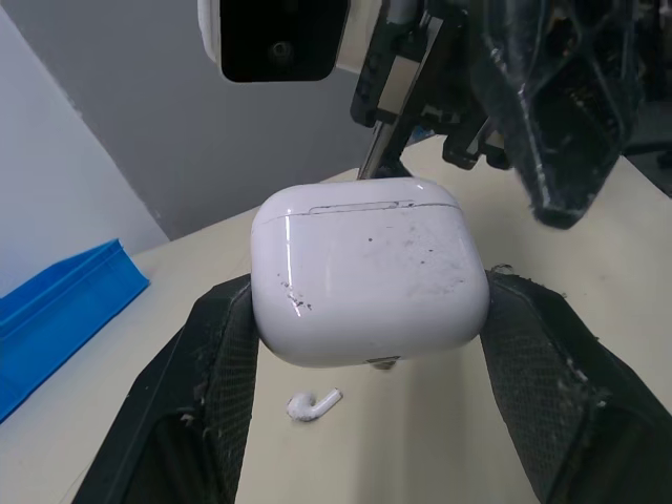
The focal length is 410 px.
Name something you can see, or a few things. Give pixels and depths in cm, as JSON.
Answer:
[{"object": "case", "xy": [368, 273], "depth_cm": 8.4}]

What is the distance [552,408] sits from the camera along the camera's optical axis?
0.064 m

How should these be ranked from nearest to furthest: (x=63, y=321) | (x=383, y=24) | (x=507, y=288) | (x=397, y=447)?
(x=507, y=288) < (x=383, y=24) < (x=397, y=447) < (x=63, y=321)

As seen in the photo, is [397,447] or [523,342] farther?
[397,447]

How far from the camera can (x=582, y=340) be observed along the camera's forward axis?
0.065 meters

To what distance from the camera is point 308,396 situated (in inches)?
9.65

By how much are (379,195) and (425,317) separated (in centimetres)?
3.1

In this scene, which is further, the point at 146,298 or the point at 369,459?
the point at 146,298

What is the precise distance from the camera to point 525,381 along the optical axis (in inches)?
2.84

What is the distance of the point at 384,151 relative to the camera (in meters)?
0.137

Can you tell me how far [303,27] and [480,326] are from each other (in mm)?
101

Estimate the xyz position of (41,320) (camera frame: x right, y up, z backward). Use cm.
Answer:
(-35.7, -8.2, -48.8)

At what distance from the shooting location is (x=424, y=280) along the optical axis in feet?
0.273

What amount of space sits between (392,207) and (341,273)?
21mm

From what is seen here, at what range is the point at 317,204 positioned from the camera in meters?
0.095

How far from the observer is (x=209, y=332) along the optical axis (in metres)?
0.070

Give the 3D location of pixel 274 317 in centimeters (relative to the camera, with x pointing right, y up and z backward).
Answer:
(-1.2, -1.3, -8.2)
